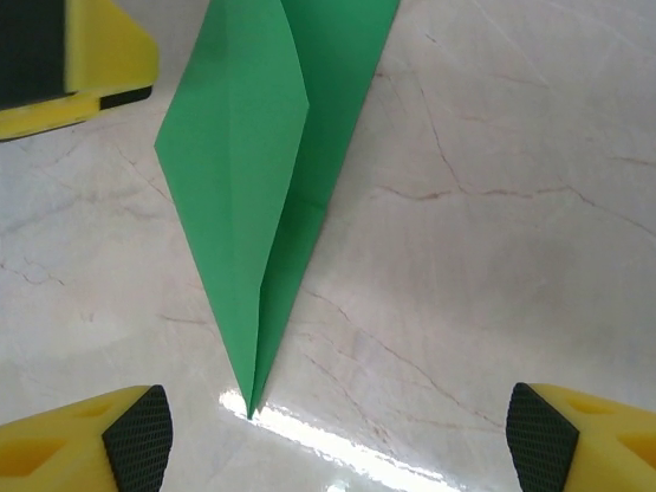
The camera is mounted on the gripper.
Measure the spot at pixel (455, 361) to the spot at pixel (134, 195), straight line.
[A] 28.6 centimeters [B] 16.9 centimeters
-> [B]
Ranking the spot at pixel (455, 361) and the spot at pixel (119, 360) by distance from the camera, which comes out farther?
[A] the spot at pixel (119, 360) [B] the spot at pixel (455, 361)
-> [A]
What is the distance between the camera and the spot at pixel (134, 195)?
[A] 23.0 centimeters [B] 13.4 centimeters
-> [A]
